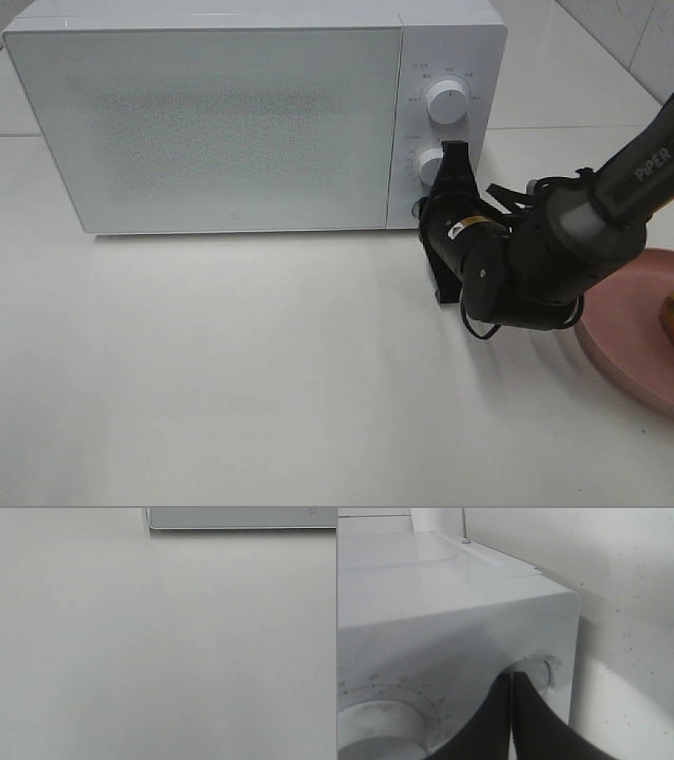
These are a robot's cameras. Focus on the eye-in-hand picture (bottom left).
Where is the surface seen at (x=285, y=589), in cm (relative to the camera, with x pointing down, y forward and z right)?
(-4.1, 45.5, 10.8)

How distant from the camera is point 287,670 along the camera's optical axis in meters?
0.40

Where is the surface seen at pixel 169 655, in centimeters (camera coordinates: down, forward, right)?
(1.8, 41.1, 0.1)

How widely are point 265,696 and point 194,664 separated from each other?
61mm

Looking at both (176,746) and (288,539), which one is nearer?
(176,746)

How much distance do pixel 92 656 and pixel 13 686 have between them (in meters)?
0.07

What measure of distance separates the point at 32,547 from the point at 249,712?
0.864 feet

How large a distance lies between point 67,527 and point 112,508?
0.05 meters

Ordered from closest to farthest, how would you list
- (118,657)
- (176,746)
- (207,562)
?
(176,746), (118,657), (207,562)

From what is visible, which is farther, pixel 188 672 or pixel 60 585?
pixel 60 585

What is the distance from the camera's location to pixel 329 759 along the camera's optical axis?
359 mm

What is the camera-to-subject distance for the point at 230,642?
418 mm

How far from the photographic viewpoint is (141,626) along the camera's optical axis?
428mm

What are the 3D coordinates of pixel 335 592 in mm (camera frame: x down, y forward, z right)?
(-38, 454, 153)

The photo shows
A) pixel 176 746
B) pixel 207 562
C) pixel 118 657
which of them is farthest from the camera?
pixel 207 562

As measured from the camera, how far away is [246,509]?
46.3 cm

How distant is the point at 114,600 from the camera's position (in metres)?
0.45

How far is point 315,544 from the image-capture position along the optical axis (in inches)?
19.33

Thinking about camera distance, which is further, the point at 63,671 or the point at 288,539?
the point at 288,539

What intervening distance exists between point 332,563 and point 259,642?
12.6cm

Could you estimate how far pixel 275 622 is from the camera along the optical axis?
0.43 metres

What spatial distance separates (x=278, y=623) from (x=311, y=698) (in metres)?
0.07

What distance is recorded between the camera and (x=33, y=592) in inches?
17.66
